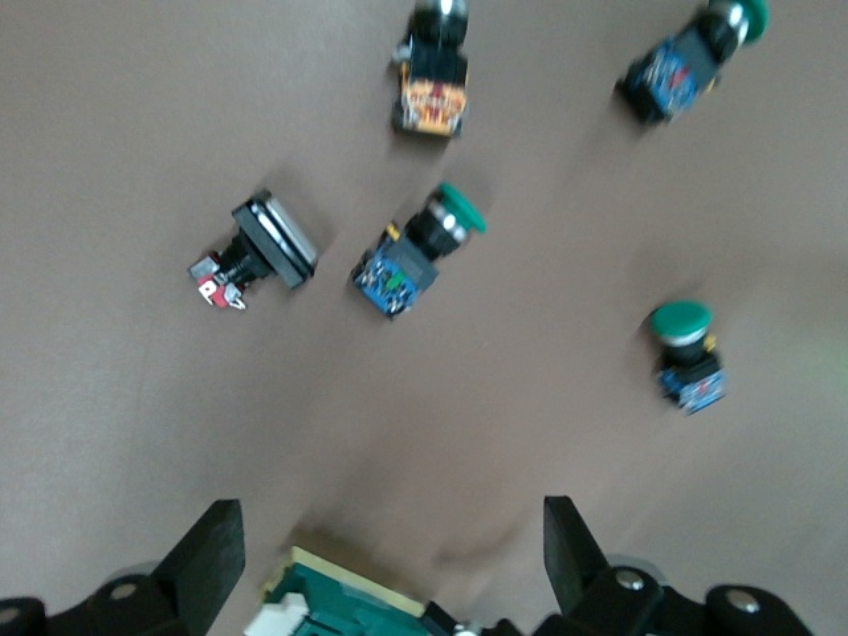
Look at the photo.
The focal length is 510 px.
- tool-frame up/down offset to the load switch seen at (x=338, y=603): 14.6 centimeters down
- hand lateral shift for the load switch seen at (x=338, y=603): 4.6 centimeters to the left
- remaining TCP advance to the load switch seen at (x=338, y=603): 15.6 centimeters
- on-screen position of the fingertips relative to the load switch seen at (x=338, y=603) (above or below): above
